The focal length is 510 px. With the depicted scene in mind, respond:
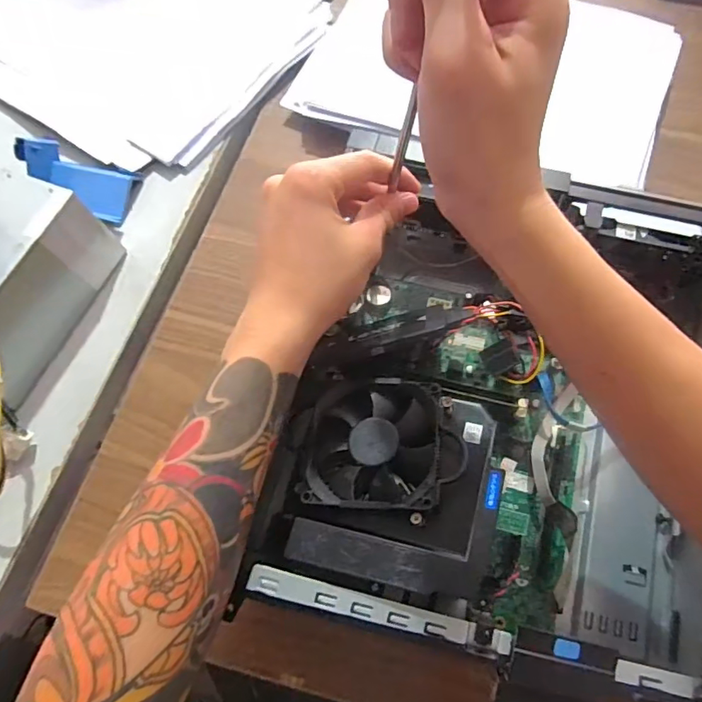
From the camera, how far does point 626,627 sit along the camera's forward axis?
12.10 inches

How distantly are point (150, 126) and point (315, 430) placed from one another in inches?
13.98

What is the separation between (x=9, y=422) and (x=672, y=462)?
429mm

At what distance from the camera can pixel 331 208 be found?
0.282 meters

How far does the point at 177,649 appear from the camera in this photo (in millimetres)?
230

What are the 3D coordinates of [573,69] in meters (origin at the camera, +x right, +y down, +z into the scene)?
(0.232, -0.288, 0.510)

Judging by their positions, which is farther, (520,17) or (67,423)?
(67,423)

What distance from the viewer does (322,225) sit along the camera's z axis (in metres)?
0.278

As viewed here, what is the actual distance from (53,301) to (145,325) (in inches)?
2.51

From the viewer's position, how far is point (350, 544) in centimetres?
26.6

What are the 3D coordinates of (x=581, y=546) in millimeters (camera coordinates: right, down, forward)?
(165, 139, 331)

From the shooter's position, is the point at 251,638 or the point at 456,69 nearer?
the point at 456,69

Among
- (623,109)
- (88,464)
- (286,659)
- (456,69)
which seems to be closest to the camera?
(456,69)

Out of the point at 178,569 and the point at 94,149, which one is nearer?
the point at 178,569

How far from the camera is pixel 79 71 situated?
0.547 m

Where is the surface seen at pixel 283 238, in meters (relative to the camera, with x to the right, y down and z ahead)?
(-0.032, -0.057, 0.273)

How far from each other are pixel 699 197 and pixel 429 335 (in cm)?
32.0

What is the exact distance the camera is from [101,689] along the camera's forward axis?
0.697 ft

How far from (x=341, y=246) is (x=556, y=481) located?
0.720 feet

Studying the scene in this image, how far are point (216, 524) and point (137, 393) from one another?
213 mm

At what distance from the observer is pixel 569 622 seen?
0.312 meters

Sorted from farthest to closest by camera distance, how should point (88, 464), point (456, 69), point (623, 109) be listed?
point (623, 109) → point (88, 464) → point (456, 69)

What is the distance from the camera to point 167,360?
437 mm
